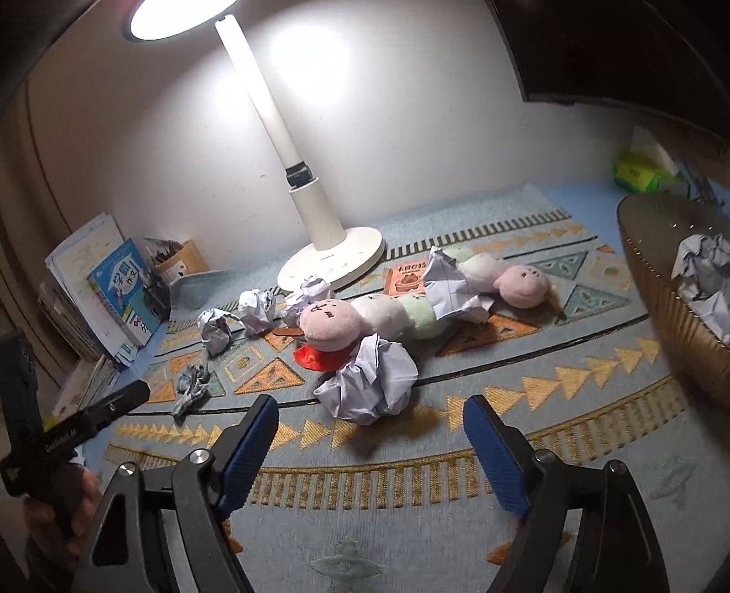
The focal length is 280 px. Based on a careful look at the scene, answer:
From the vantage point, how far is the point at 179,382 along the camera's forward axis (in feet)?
0.934

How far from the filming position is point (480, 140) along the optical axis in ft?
1.069

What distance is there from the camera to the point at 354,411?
0.157 metres

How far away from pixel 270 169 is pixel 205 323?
261 mm

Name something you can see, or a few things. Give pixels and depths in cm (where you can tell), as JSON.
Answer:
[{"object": "pastel plush caterpillar", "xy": [410, 310], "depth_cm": 20.0}, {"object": "green tissue pack", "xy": [638, 171]}, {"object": "folded paper", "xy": [449, 287], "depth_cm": 18.9}, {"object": "orange booklet", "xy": [408, 276], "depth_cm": 25.8}, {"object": "gold basket", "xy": [670, 296]}, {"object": "large paper ball", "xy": [372, 381], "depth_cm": 15.5}]

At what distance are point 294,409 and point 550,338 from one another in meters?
0.203

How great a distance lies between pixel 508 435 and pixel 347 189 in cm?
40.6

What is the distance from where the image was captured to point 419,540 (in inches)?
4.45

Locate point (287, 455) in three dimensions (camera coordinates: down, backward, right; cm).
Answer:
(9.4, -18.1, -5.8)

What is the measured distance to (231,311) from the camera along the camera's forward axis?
1.303ft

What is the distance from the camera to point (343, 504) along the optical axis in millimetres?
142

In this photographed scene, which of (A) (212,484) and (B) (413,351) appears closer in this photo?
(A) (212,484)

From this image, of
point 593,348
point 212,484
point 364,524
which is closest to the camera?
point 212,484

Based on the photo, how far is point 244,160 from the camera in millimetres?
365

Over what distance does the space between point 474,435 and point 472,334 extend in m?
0.118

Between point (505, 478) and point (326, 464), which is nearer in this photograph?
point (505, 478)

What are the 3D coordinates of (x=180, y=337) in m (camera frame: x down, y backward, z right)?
(0.023, -0.405, -0.322)

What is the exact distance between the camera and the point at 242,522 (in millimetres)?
146
